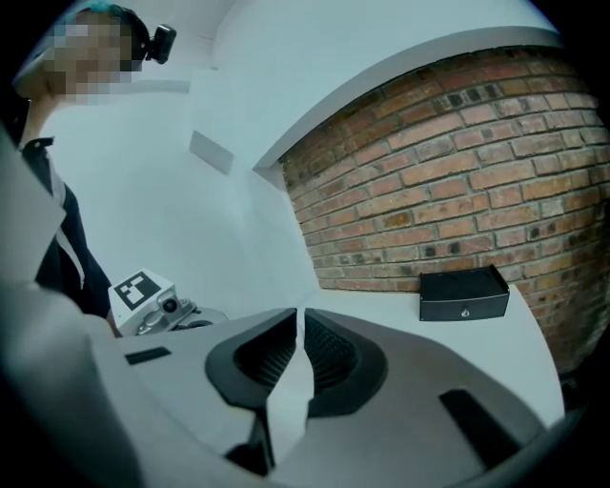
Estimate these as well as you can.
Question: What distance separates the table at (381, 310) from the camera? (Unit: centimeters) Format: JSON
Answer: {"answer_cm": 42.1}

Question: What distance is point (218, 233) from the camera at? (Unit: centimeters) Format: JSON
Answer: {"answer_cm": 59.0}

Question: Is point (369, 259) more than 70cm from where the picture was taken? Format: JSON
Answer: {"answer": false}

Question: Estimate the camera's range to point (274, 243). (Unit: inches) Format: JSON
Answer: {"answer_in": 24.3}

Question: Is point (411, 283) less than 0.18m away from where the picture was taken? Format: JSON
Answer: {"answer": false}

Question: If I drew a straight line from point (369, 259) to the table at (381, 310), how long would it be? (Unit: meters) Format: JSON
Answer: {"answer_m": 0.187}

